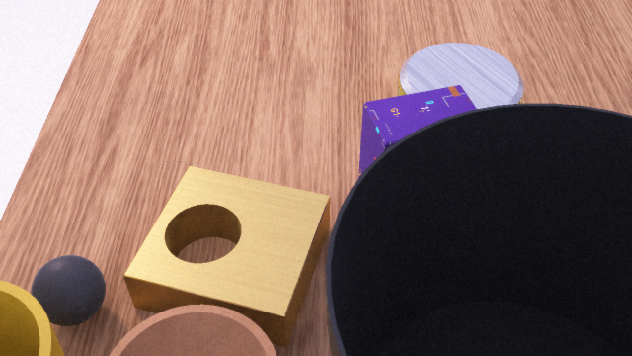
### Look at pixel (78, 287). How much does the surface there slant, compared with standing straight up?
~46°

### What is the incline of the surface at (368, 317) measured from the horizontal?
~82°

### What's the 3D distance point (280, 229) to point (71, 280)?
~112 mm

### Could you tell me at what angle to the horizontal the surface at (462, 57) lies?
~0°

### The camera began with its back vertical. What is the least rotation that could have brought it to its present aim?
~46°

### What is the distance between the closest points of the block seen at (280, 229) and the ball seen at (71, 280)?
~13 mm

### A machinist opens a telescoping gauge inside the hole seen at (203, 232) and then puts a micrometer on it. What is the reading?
~42 mm

